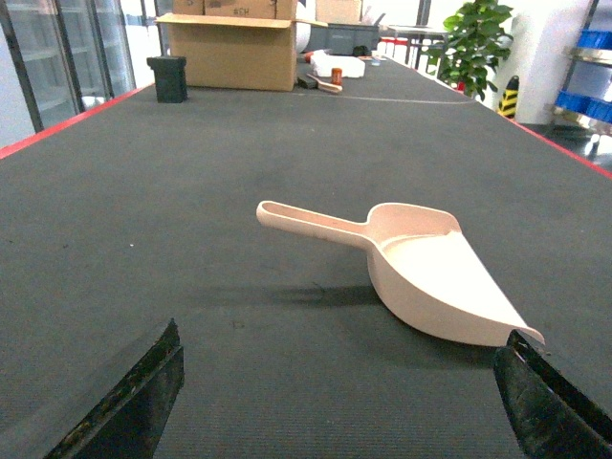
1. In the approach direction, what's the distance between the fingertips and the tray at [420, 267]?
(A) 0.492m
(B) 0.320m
(B)
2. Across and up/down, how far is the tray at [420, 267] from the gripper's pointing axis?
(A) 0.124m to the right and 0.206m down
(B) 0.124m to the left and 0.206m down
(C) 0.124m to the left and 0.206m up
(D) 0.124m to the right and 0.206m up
(A)
